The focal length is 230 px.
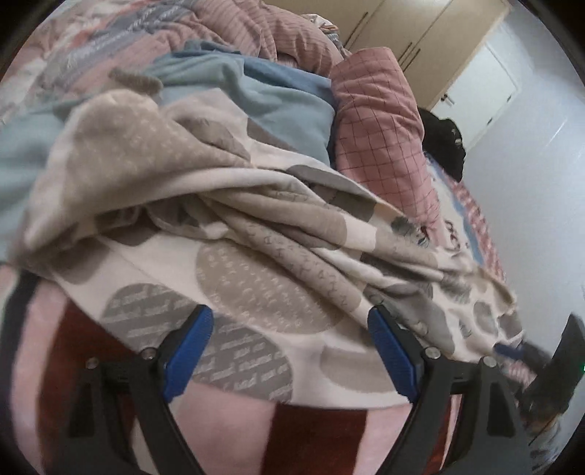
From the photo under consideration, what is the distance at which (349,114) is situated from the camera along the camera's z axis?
19.2cm

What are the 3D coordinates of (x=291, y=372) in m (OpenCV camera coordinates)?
(0.000, 0.080, 0.128)

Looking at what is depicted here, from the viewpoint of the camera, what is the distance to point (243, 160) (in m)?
0.13

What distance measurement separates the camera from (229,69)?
13.7 cm

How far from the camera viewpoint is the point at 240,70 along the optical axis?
0.15 meters

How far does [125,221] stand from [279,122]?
147 mm

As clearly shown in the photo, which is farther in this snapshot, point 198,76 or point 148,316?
point 198,76

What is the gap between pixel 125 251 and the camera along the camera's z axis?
106 millimetres

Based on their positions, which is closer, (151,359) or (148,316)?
(151,359)

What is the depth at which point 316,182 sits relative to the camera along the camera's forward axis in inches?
7.15

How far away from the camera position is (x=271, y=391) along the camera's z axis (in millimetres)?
117

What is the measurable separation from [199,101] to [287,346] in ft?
0.53

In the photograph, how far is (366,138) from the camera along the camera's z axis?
0.19 meters

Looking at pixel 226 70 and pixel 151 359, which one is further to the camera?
pixel 226 70

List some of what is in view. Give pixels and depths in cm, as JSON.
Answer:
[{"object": "pants", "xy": [278, 256], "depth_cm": 14.0}, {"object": "light blue garment", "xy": [278, 98], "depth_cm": 17.2}, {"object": "pink checked garment", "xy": [380, 145], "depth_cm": 19.1}]

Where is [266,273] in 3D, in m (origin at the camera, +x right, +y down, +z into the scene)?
(-0.015, 0.017, 0.142)

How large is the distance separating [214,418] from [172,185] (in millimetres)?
133

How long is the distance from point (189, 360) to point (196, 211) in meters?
0.09
